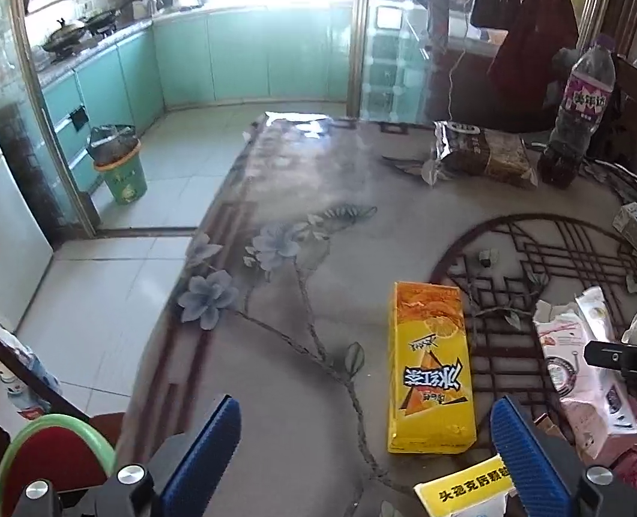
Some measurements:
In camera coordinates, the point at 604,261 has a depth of 0.362 m.
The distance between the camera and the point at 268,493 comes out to 0.217 m.
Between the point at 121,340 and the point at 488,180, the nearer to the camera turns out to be the point at 488,180.
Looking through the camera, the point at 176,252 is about 1.469 m away.
